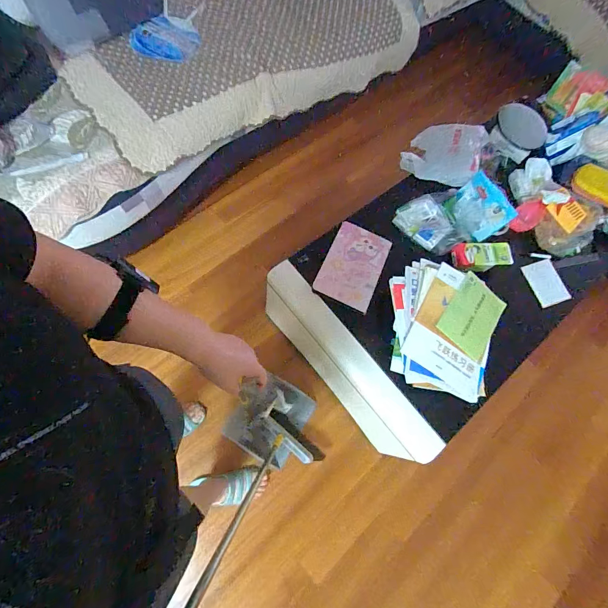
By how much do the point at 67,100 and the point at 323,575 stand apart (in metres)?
1.808

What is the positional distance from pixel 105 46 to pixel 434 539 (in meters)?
2.150

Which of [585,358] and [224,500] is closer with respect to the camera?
[224,500]

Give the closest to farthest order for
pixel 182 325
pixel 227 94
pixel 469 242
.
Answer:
pixel 182 325 → pixel 469 242 → pixel 227 94

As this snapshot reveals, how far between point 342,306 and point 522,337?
615 millimetres

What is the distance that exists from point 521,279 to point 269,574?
4.347 feet

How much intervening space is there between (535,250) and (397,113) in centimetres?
117.5

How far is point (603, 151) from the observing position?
48.33 inches

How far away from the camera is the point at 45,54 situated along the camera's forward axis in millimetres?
1252

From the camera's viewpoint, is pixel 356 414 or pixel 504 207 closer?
pixel 504 207

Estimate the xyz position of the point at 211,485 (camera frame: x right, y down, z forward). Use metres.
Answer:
(-0.320, 0.628, 1.205)

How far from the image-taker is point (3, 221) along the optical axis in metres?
0.335

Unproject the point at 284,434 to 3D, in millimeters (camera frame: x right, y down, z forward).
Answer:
(-68, 462, 1229)

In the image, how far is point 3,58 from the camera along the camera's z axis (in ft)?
4.024

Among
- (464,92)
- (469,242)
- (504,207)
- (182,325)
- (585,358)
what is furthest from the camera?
(464,92)

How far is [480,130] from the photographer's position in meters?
1.212

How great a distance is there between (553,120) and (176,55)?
144.5cm

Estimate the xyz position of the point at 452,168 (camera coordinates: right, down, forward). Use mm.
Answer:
(513, -468, 1207)

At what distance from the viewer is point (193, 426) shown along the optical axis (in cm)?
126.5

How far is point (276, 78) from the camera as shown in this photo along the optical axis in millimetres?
1330

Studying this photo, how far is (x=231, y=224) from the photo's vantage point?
5.177 feet

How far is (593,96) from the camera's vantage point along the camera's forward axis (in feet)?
4.145

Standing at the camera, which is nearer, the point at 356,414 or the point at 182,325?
the point at 182,325
